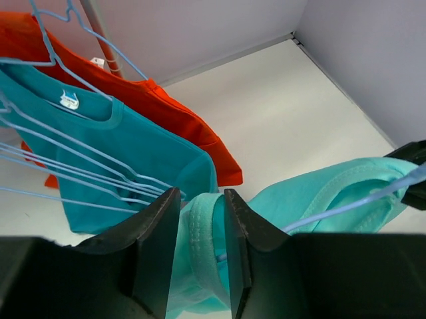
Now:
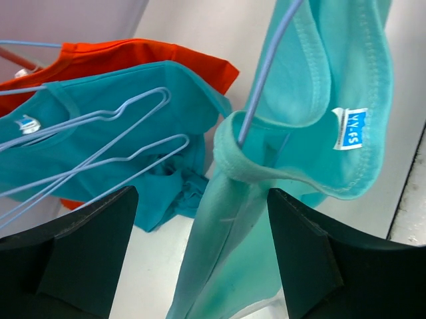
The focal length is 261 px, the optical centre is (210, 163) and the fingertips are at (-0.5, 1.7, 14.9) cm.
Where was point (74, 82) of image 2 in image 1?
[133, 114]
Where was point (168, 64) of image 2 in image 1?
[204, 154]
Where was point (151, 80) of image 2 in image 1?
[184, 153]
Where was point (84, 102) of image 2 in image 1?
[126, 126]
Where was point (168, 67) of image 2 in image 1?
[202, 157]
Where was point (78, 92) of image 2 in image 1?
[129, 121]
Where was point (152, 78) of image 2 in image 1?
[185, 152]
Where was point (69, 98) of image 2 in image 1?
[119, 118]
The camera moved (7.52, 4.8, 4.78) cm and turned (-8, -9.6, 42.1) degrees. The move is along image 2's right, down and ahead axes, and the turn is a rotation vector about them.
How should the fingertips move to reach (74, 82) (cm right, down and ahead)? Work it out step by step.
In image 1: (133, 114)
Lens distortion: small
Without the rotation = (133, 114) rotated by (8, 9.6, -42.1) degrees = (149, 130)
Parallax in x = 149 − 74 = 75 px
Pixels from centre = 149 − 210 = -61 px
Depth = (focal length × move right − pixels from centre × move ahead) / parallax = (261 × 7.52 − (-61) × 4.78) / 75 = (1962.72 − (-291.58)) / 75 = 2254.3 / 75 = 30.1 cm
Right of the camera ≈ -15.9 cm
Down from the camera ≈ -9.4 cm
From the fingertips = (right, down, depth) − fingertips = (-15.9, -9.4, 30.1) − (-0.5, 1.7, 14.9) = (-15.4, -11.1, 15.2) cm
Between the fingers? no
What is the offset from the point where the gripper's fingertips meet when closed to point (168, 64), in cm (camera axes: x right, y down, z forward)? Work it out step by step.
In image 1: (204, 154)
Lens distortion: small
Without the rotation = (204, 154) rotated by (8, 9.6, -42.1) degrees = (227, 111)
Parallax in x = 227 − 168 = 59 px
Pixels from centre = 227 − 210 = 17 px
Depth = (focal length × move right − pixels from centre × move ahead) / parallax = (261 × 7.52 − 17 × 4.78) / 59 = (1962.72 − 81.26) / 59 = 1881.46 / 59 = 31.9 cm
Right of the camera = (x − centre x) × depth / focal length = (168 − 210) × 31.9 / 261 = -5.1 cm
Down from the camera = (y − centre y) × depth / focal length = (64 − 163) × 31.9 / 261 = -12.1 cm
From the fingertips = (right, down, depth) − fingertips = (-5.1, -12.1, 31.9) − (-0.5, 1.7, 14.9) = (-4.6, -13.8, 17.0) cm
Between the fingers? no
